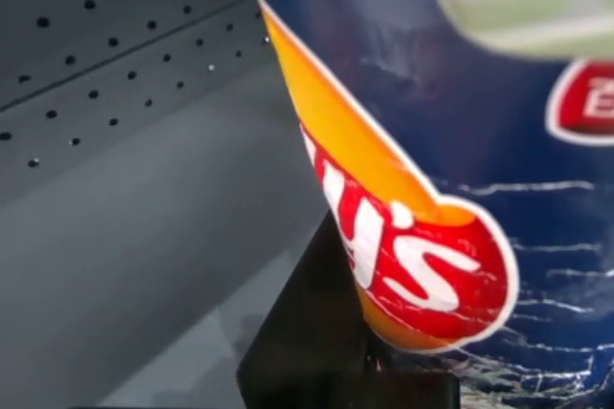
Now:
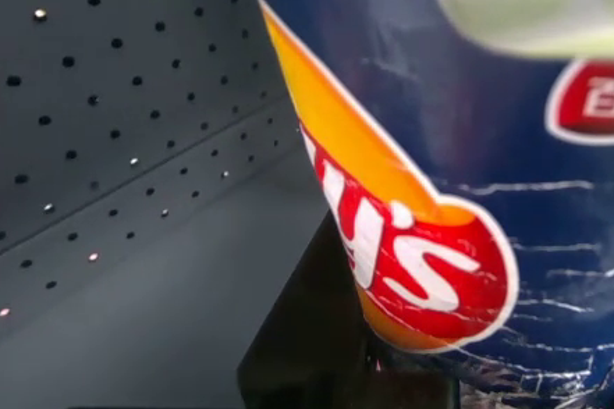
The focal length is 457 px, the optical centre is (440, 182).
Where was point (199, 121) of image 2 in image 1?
[145, 19]
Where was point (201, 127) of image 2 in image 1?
[148, 25]
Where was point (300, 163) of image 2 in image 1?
[266, 79]
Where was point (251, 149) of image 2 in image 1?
[209, 58]
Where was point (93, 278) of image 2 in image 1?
[36, 185]
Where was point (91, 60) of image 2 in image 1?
out of view
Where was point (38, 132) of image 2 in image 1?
out of view
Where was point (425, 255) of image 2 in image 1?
on the gripper
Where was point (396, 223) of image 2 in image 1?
on the gripper
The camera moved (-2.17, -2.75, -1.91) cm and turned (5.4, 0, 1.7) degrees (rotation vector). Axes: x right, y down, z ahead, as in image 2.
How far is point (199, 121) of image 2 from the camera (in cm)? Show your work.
Match in image 1: (145, 19)
Lens distortion: small
With the camera's turn undone = (145, 19) rotated by (-5.4, 0, -1.7) degrees = (149, 75)
Shift in x = 149 - 199 = -50 px
Pixels from centre = 149 - 440 = -291 px
Depth = (focal length * move right - pixels from centre * move ahead) / shift = (457 * (-2.17) - (-291) * (-1.91)) / (-50) = (-991.69 - 555.81) / (-50) = -1547.5 / (-50) = 30.9 cm
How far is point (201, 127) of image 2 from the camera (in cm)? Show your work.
Match in image 1: (148, 25)
Lens distortion: small
With the camera's turn undone = (148, 25) rotated by (-5.4, 0, -1.7) degrees = (152, 80)
Shift in x = 152 - 201 = -49 px
Pixels from centre = 152 - 440 = -288 px
Depth = (focal length * move right - pixels from centre * move ahead) / shift = (457 * (-2.17) - (-288) * (-1.91)) / (-49) = (-991.69 - 550.08) / (-49) = -1541.77 / (-49) = 31.5 cm
